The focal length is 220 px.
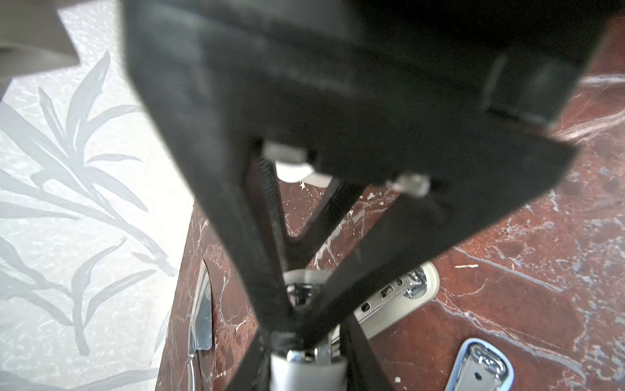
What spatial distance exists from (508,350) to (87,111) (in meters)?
0.757

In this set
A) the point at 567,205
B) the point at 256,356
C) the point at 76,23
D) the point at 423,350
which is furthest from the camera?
the point at 76,23

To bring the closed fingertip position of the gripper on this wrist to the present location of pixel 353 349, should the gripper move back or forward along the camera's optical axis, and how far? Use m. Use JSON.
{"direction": "back", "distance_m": 0.025}

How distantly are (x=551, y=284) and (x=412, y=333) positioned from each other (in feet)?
0.325

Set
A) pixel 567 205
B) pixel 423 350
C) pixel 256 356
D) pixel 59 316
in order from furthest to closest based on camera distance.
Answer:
pixel 59 316 > pixel 423 350 > pixel 567 205 > pixel 256 356

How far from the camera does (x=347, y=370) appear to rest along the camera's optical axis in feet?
0.225

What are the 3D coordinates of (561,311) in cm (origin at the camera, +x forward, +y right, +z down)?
(13.6, 15.5, 6.8)

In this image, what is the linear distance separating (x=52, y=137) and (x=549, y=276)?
751mm

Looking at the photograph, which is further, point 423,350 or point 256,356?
point 423,350

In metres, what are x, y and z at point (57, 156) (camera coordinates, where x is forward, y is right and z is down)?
(0.438, -0.509, -0.070)

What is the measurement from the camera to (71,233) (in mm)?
439

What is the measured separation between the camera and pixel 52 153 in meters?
0.435

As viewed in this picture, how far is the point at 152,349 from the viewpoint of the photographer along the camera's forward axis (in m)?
0.507

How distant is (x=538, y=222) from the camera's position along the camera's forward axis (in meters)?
0.152

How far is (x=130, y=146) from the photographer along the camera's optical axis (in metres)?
0.528

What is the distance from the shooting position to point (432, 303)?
0.181 metres

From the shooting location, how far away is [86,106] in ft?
1.575

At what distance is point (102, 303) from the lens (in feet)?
1.502

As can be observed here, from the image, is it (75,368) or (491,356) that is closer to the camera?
(491,356)

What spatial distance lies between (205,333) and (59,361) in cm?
30.1

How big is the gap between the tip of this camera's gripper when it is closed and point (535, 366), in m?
0.157

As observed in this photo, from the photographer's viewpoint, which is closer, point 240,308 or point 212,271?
point 240,308

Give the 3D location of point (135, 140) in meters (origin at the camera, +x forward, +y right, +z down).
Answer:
(0.536, -0.432, -0.123)

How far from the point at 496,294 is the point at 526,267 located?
0.025m

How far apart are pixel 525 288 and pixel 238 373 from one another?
7.39 inches

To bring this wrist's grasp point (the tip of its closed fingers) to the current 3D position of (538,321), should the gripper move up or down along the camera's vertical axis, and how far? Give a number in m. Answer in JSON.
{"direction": "down", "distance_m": 0.026}

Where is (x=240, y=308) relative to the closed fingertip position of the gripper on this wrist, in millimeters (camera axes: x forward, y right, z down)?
(250, -112, 116)
